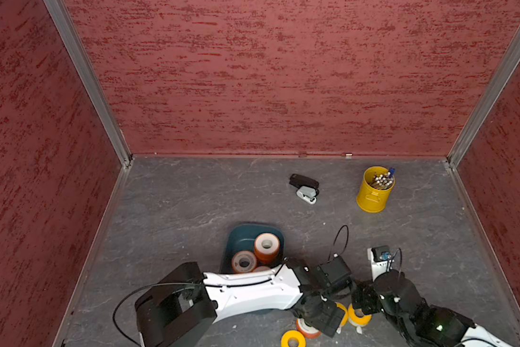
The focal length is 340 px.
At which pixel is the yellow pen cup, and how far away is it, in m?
(377, 182), 0.944 m
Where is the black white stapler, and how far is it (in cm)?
(307, 191), 109.3 cm
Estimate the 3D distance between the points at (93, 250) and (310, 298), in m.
0.759
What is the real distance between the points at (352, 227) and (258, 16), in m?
0.649
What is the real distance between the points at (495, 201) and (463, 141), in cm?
24.6
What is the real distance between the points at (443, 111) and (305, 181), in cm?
50.2
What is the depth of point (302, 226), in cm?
105.4
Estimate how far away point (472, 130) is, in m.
1.151
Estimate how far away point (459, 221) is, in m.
1.078
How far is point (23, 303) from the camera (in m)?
0.767
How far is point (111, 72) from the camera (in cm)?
101.3
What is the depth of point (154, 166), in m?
1.203
